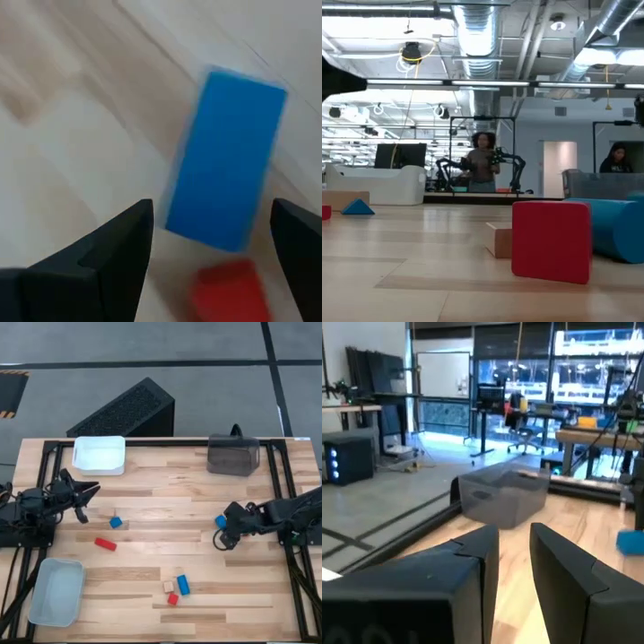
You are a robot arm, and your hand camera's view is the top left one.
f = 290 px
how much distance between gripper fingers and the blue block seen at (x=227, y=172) Measured at the fingertips, my distance to the blue block seen at (x=227, y=172) is 17 millimetres.
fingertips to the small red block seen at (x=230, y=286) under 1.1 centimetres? No
